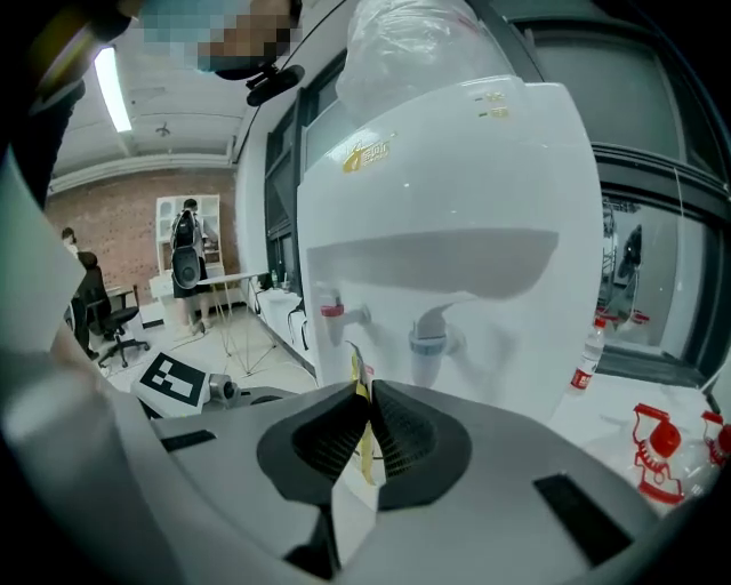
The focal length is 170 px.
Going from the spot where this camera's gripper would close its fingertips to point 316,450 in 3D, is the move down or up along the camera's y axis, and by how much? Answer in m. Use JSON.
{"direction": "down", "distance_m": 0.020}

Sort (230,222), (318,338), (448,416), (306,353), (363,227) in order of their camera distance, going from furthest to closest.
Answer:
1. (230,222)
2. (306,353)
3. (318,338)
4. (363,227)
5. (448,416)

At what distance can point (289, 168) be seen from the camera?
160.5 centimetres

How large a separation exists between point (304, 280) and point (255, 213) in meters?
2.579

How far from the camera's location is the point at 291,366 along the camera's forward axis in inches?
50.58

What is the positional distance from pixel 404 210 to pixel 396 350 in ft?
0.486

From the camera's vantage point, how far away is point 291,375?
1180 millimetres

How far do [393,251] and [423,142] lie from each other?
0.099 meters

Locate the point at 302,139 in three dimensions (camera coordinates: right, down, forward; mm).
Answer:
(-661, -1556, 1339)

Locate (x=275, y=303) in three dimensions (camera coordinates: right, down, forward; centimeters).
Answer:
(-85.8, 8.7, 150.5)

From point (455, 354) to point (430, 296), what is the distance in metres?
0.059

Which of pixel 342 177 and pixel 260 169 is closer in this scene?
pixel 342 177

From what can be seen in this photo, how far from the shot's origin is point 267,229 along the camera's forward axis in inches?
85.32

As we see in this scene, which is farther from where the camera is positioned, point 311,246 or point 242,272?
point 242,272

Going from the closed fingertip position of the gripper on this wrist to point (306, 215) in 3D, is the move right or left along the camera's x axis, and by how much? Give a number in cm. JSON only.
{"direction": "left", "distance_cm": 7.4}

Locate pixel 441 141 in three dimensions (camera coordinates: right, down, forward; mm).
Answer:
(48, -101, 86)

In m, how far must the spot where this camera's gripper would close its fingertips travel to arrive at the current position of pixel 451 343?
0.092

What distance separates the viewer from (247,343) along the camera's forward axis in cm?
160.1

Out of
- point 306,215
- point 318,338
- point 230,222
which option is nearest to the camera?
point 306,215

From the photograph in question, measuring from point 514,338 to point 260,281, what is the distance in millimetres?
2557

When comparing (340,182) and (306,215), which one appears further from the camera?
(306,215)

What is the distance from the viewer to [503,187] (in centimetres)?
7.2

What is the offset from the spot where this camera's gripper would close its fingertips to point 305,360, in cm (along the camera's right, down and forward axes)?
(-46.6, 45.3, 112.2)

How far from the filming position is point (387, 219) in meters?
0.128

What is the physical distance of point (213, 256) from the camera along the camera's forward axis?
2376mm

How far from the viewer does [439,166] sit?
9.2cm

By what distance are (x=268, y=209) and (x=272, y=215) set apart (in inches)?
4.96
